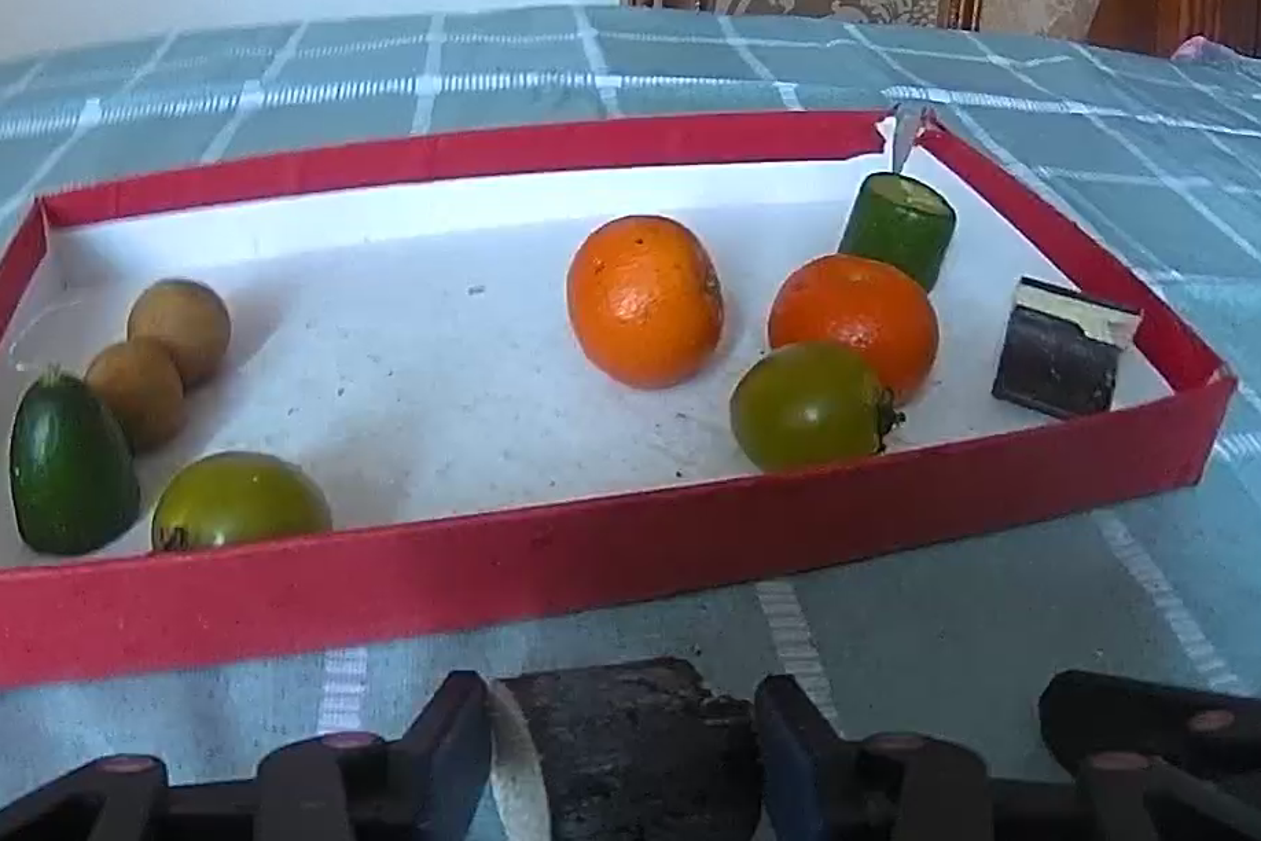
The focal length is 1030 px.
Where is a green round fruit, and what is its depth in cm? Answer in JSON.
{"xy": [809, 404], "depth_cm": 22.3}
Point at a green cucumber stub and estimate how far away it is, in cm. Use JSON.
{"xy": [901, 224], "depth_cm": 30.2}
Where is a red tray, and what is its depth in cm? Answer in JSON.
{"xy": [375, 577], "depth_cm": 18.0}
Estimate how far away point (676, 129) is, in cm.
34.9
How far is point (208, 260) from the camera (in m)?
0.32
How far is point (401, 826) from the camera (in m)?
0.10
